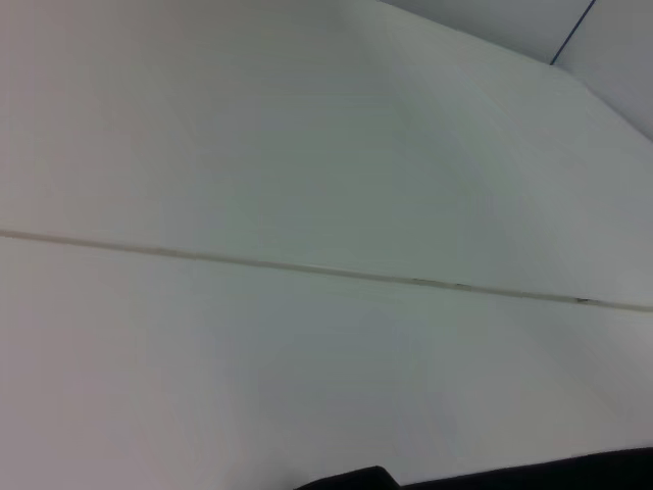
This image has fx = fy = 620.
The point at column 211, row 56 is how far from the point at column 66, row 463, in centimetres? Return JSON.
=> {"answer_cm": 35.2}
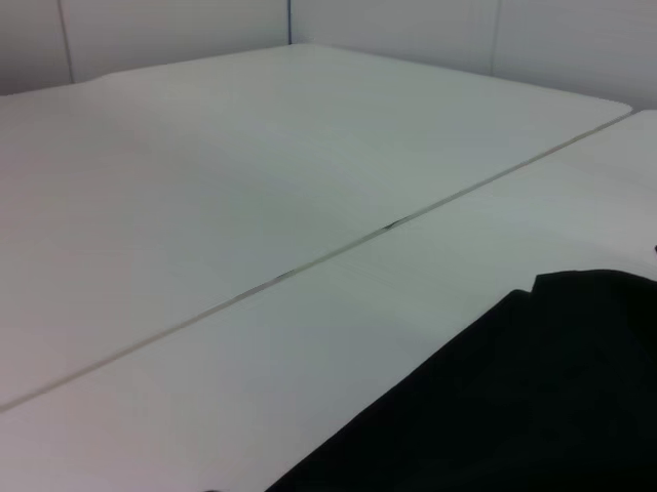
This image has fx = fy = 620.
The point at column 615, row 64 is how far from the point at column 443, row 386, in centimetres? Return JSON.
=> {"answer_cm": 64.9}
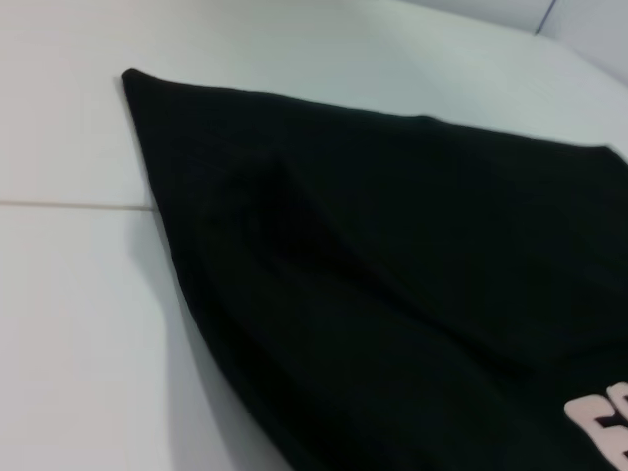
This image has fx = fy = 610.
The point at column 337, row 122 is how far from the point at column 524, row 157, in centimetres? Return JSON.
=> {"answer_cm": 19.3}
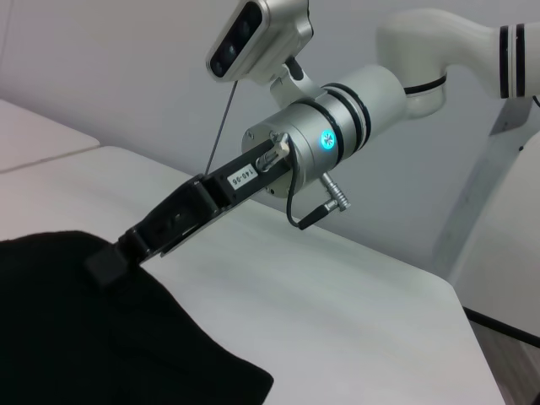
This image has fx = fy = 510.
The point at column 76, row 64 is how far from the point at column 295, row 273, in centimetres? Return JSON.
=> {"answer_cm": 50.7}
